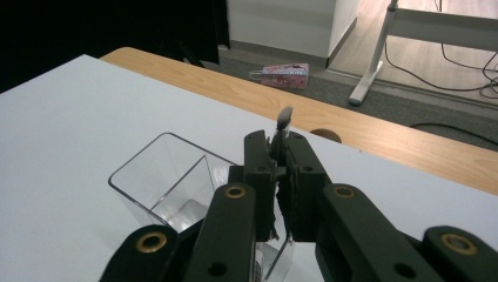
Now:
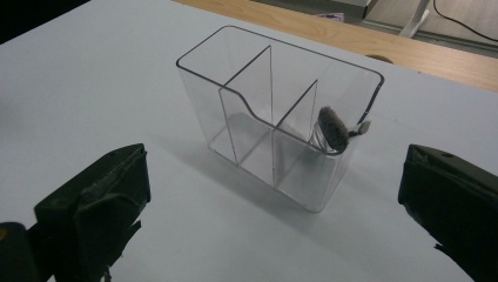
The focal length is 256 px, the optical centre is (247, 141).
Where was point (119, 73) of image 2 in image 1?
[70, 153]
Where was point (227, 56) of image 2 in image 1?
[168, 159]
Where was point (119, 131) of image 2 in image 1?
[61, 224]
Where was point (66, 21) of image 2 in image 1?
[22, 93]
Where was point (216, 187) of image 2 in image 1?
out of view
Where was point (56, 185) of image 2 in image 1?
out of view
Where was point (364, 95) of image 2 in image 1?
hidden
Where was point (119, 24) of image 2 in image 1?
[77, 96]
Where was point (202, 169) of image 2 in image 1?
hidden
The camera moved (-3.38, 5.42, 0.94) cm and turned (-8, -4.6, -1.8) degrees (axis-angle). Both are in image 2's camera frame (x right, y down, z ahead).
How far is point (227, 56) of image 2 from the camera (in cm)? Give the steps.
Same point in image 1: (168, 159)
Lens distortion: small
Corrected for the turn = (168, 159) rotated by (8, 4.6, 1.8) degrees = (190, 121)
Shift in y = 121 - 56 = 65 px
Pixels from centre = 121 - 141 = -20 px
Depth = (focal length * move down - pixels from centre * move ahead) / shift = (256 * 5.42 - (-20) * 0.94) / 65 = (1387.52 - (-18.8)) / 65 = 1406.32 / 65 = 21.6 cm
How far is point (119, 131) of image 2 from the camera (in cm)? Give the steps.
Same point in image 1: (61, 224)
Lens distortion: small
Corrected for the turn = (61, 224) rotated by (8, 4.6, 1.8) degrees = (94, 178)
Shift in y = 178 - 131 = 47 px
Pixels from centre = 178 - 141 = 37 px
Depth = (focal length * move down - pixels from centre * move ahead) / shift = (256 * 5.42 - 37 * 0.94) / 47 = (1387.52 - 34.78) / 47 = 1352.74 / 47 = 28.8 cm
